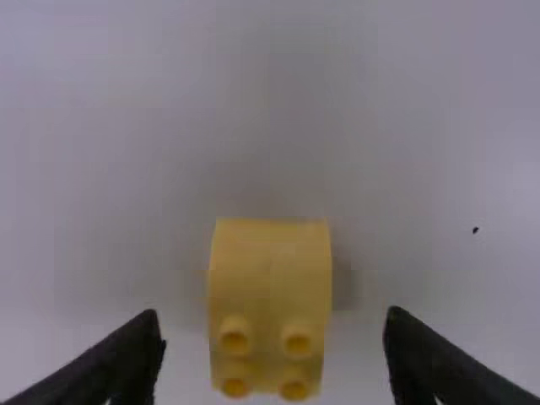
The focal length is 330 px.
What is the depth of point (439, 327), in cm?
11.0
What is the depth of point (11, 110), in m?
0.088
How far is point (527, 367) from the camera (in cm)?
11.5
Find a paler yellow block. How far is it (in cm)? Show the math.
Position in the image: (271, 266)
Endpoints: (209, 308), (330, 311)
Size in pixels = sqrt((330 - 209)^2 + (311 - 308)^2) = 121 px
Real size ≈ 3.1 cm
Distance = focal length * real size / size in pixels = 330 * 3.1 / 121 = 8.5 cm
